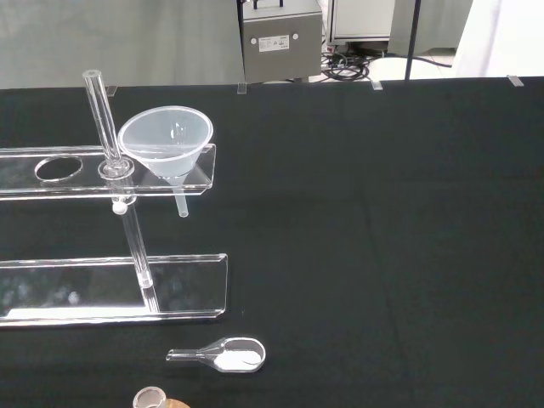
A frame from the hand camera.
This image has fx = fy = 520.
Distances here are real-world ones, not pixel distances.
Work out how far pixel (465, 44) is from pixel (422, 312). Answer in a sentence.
Pixel (465, 44) and pixel (422, 312) sit about 123 centimeters from each other.
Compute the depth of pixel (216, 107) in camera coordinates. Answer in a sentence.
From where the picture was taken, pixel (216, 107) is about 98 centimeters away.
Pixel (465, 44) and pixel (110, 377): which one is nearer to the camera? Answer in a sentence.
Between pixel (465, 44) and pixel (110, 377), the one that comes first in depth is pixel (110, 377).
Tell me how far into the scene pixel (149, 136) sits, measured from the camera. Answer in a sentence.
The camera is separated from pixel (149, 136) by 53 centimeters.
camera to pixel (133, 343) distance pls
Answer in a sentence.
Relative to the camera, pixel (133, 343) sits at a depth of 59 centimeters.
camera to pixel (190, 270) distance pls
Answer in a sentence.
The range from the camera to pixel (190, 270) is 67 centimeters.
